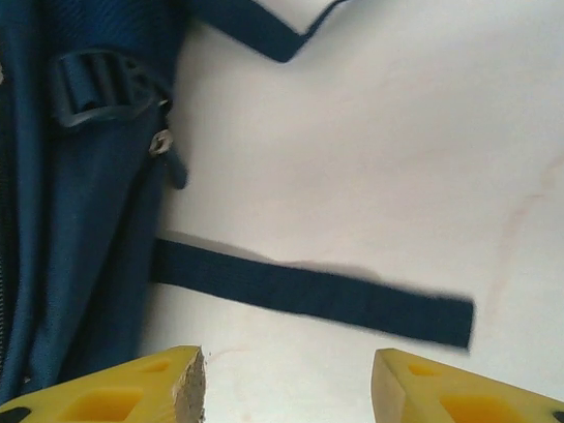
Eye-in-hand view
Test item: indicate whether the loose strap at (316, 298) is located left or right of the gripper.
Right
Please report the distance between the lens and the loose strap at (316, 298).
0.210 m
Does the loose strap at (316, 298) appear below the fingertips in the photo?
No
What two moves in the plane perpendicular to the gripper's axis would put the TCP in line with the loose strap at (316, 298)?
0.015 m right, 0.057 m down
